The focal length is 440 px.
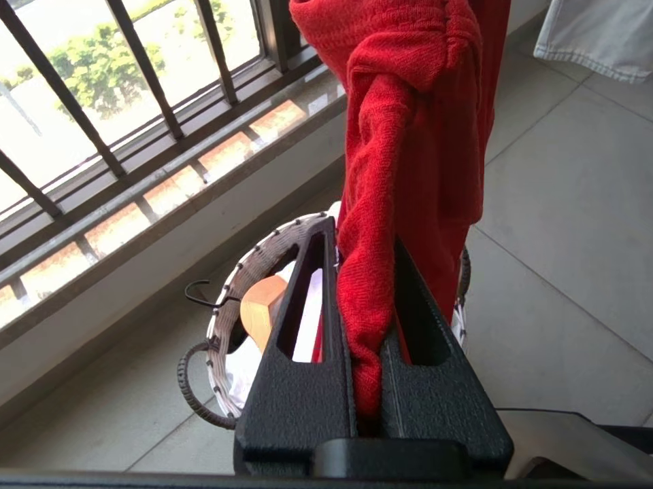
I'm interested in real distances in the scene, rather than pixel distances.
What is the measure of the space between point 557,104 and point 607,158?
21.3 cm

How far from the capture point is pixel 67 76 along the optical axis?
2.148 ft

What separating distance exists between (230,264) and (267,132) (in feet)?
1.112

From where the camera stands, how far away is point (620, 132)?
1.199 meters

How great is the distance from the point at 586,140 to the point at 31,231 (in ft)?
4.280

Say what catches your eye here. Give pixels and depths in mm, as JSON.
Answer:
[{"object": "laundry basket", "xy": [228, 299], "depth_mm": 666}]

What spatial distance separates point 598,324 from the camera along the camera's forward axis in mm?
952

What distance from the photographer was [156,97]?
745mm

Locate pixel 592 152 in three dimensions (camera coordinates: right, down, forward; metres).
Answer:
(0.692, -0.240, 1.172)

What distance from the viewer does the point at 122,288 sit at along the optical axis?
33.98 inches

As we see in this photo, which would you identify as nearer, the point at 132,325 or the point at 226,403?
the point at 226,403

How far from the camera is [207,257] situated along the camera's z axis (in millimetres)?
1002

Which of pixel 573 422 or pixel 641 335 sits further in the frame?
pixel 641 335

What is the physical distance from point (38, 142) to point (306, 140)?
0.501 metres

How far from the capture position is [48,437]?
891 mm

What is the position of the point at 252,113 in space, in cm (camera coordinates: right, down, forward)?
(-15.2, -26.9, 90.1)

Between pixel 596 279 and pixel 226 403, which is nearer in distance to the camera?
pixel 226 403

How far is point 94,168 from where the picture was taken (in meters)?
0.794
